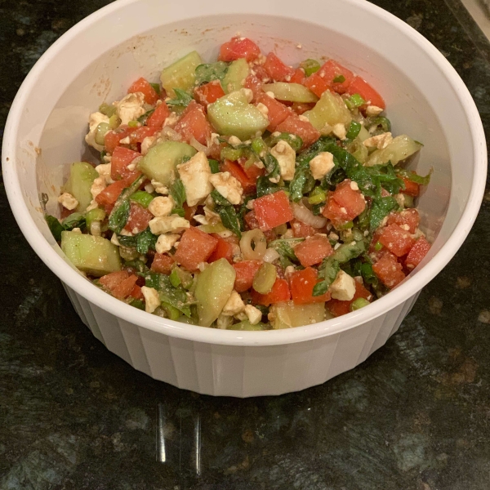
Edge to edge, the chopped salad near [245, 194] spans 17.9cm.
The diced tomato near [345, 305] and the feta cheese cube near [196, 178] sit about 9.1cm from each other.
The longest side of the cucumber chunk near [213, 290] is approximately 3.1cm.
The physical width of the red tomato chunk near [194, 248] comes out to 1.8cm.
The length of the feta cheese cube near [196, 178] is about 2.5cm.
